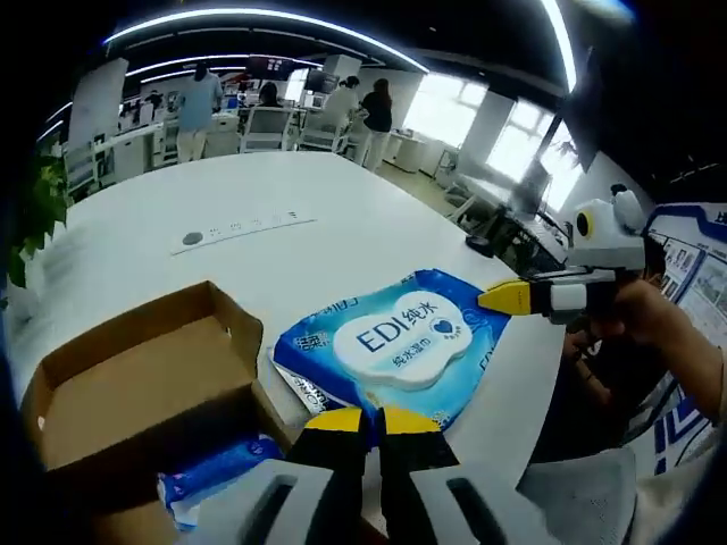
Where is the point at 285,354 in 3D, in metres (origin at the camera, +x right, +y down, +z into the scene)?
(-0.052, 0.034, 0.131)

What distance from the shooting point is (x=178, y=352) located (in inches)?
6.27

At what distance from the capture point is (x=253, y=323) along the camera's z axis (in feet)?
0.463

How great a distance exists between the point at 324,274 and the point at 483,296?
24.3 centimetres

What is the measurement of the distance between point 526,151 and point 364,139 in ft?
9.017

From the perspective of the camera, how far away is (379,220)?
1.820 feet

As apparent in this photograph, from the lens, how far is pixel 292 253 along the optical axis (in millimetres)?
374

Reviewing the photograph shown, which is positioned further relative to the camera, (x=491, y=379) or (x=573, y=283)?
(x=491, y=379)

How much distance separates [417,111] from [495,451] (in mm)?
5366

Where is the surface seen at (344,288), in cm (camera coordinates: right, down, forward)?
(-4.4, -1.1, 35.3)

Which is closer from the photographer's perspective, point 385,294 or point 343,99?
point 385,294

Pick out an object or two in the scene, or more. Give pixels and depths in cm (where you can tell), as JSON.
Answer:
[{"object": "open brown shoe box", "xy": [136, 375]}, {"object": "wet wipes pack", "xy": [391, 341], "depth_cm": 14.5}]

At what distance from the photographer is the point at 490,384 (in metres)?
0.303

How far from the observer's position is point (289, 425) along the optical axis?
7.69 inches

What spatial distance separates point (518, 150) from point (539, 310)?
14.651ft

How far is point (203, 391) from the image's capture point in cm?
11.8

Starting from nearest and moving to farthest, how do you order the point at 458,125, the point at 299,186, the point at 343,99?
the point at 299,186
the point at 343,99
the point at 458,125

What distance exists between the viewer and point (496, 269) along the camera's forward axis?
58.3 cm
